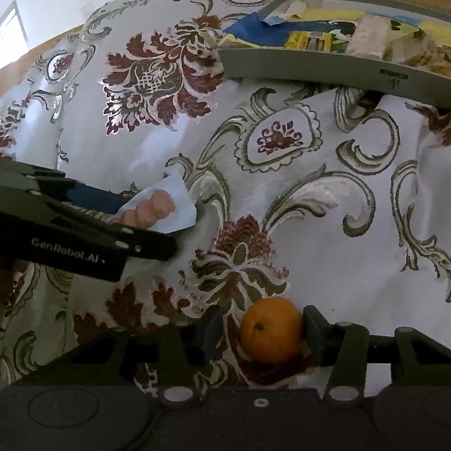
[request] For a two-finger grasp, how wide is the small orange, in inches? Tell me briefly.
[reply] About 1.2in.
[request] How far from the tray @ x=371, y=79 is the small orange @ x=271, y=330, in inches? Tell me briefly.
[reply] 8.4in
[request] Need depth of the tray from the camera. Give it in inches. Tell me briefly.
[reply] It's about 7.7in away.
